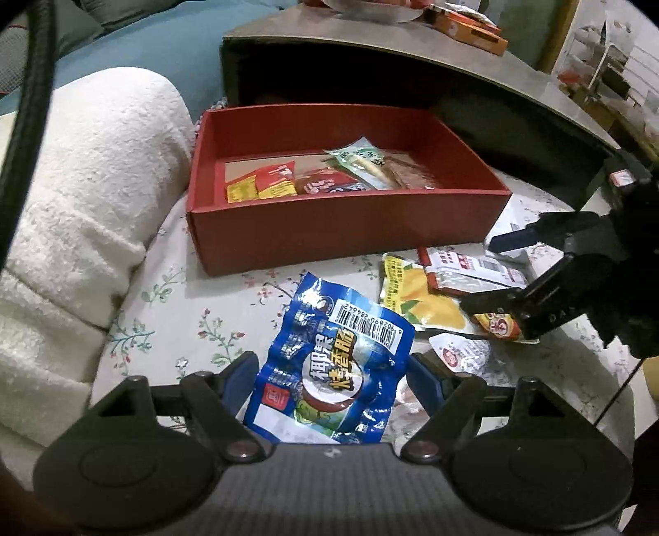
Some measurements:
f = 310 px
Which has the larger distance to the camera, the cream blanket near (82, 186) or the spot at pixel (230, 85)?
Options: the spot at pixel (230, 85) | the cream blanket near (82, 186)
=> the spot at pixel (230, 85)
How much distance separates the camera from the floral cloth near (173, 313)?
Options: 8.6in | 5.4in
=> 8.6in
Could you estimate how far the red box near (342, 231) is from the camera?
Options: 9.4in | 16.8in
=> 9.4in
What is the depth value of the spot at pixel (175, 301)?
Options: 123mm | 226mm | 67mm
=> 226mm
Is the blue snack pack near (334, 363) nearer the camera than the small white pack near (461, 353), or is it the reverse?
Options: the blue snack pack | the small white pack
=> the blue snack pack
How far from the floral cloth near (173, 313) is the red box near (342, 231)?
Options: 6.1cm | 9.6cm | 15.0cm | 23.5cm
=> 15.0cm
